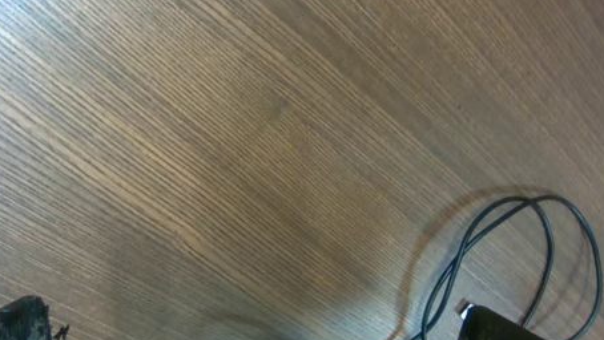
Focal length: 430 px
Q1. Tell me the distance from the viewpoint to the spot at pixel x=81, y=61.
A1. 19.4 centimetres

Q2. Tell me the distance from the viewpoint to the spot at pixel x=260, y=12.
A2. 22.1 centimetres

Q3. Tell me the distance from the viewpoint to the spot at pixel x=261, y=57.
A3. 22.7 centimetres

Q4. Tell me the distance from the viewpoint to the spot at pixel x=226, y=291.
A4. 25.0 centimetres

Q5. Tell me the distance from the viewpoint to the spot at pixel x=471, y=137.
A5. 29.1 centimetres

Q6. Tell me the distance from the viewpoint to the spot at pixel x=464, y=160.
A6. 29.4 centimetres

